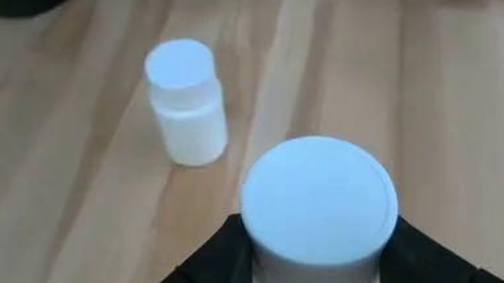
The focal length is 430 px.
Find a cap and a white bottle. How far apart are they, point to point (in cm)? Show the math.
Cap: at (319, 195), depth ≈ 9.0 cm
White bottle: at (184, 91), depth ≈ 21.4 cm
Gap across the image ≈ 7.2 cm
Depth gap = 21.4 - 9.0 = 12.4 cm
Straight-line distance = √(gap across the image² + depth gap²) = √(7.2² + 12.4²) = 14.3 cm
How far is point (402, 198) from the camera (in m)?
0.26
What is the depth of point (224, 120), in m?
0.26
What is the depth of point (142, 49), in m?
0.32
